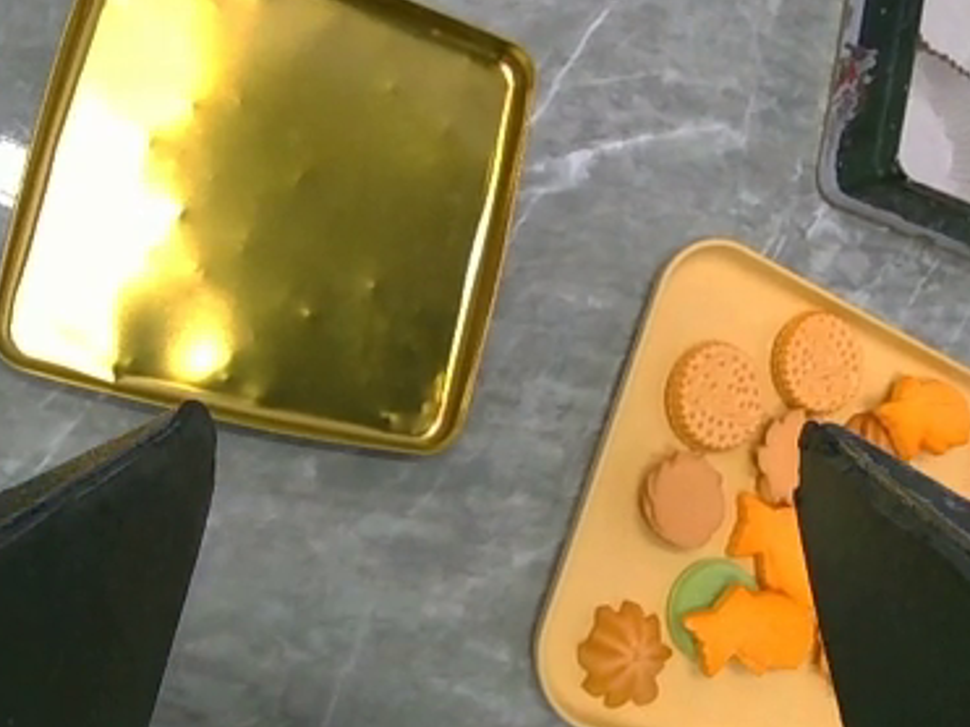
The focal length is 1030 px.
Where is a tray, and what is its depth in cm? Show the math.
Position in the image: (265, 210)
Opposite edges: (36, 127), (504, 241)
Size in the image = sqrt((504 - 36)^2 + (241 - 127)^2) = 482 px
Physical size: about 17.9 cm
Distance from the camera = focal length * physical size / size in the image = 1030 * 17.9 / 482 = 38.3 cm
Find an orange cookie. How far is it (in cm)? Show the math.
Position in the image: (712, 398)
Opposite edges: (704, 344), (721, 450)
Size in the image = sqrt((721 - 704)^2 + (450 - 344)^2) = 107 px
Physical size: about 4.7 cm
Distance from the camera = focal length * physical size / size in the image = 1030 * 4.7 / 107 = 45.2 cm
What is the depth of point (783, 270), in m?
0.474
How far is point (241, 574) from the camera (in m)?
0.378
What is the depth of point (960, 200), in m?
0.469
